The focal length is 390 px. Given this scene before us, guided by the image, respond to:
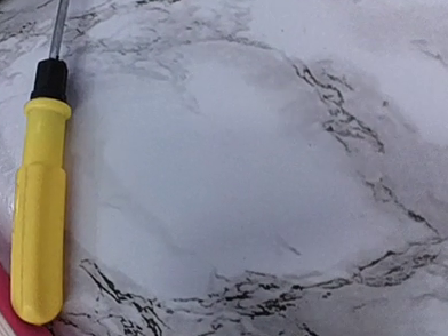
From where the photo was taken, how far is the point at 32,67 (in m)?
0.158

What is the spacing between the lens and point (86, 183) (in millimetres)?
140

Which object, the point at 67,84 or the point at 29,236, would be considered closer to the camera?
the point at 29,236

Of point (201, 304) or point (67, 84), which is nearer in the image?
point (201, 304)

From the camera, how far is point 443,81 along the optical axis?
0.126m

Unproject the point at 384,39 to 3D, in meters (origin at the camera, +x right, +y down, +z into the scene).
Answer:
(0.060, -0.047, 0.133)

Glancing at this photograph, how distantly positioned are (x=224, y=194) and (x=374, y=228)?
0.050 m

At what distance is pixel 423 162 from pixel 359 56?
0.044 meters

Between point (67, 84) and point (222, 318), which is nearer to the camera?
point (222, 318)

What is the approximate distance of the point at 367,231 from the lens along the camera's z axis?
0.120 meters

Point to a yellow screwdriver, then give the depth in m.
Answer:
(39, 213), 0.124 m

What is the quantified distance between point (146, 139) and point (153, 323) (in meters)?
0.064

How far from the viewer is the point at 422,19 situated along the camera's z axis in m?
0.132

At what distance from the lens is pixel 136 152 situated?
14.0cm

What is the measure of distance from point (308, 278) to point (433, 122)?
68 millimetres

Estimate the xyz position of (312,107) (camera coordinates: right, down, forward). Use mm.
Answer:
(30, -21, 132)

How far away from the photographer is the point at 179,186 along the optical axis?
5.27 inches

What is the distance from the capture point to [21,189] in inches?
4.96
